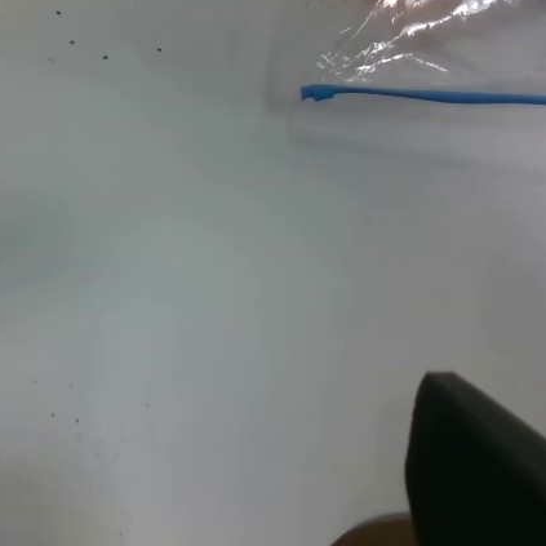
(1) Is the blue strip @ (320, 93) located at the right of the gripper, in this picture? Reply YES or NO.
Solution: YES
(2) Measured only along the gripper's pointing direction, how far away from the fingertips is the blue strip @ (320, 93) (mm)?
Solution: 390 millimeters
